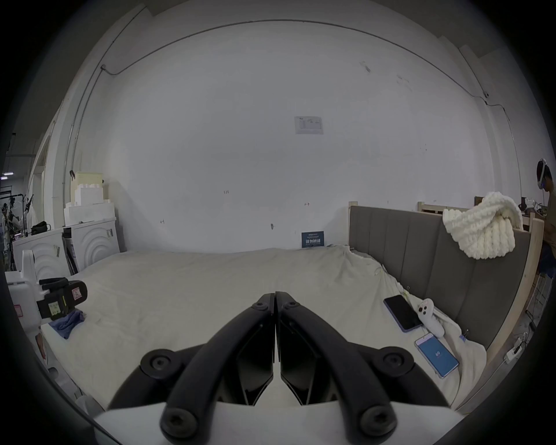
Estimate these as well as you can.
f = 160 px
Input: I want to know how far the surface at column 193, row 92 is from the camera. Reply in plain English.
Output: Somewhere near 107.3 cm.
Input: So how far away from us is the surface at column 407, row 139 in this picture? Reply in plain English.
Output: Looks like 114.2 cm.
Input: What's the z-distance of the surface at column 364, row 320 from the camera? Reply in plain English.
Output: Somewhere near 39.7 cm.
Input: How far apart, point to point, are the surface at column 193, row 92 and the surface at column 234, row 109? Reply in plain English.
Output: roughly 50.5 cm
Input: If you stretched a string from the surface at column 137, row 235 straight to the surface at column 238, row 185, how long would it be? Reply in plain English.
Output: Estimated: 118.3 cm.
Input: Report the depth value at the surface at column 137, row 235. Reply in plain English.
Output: About 125.1 cm from the camera.
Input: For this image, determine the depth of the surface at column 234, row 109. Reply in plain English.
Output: About 111.6 cm from the camera.
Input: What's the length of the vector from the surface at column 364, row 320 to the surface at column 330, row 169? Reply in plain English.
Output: My estimate is 107.6 cm.
